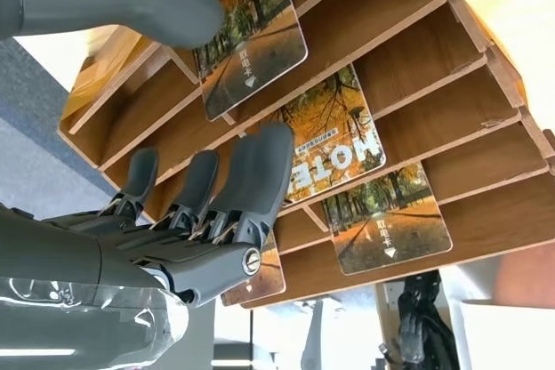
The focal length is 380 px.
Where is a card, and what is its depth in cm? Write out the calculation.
Pixel: (384, 218)
Edges: (332, 240), (437, 205)
Span in pixels = √((437 - 332)² + (240 - 205)²) = 111 px
Physical span ≈ 4.6 cm
Distance = focal length · physical span / span in pixels = 380 · 4.6 / 111 = 15.7 cm
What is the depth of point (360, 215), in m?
0.165
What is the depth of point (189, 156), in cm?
18.2
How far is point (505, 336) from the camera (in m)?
0.358
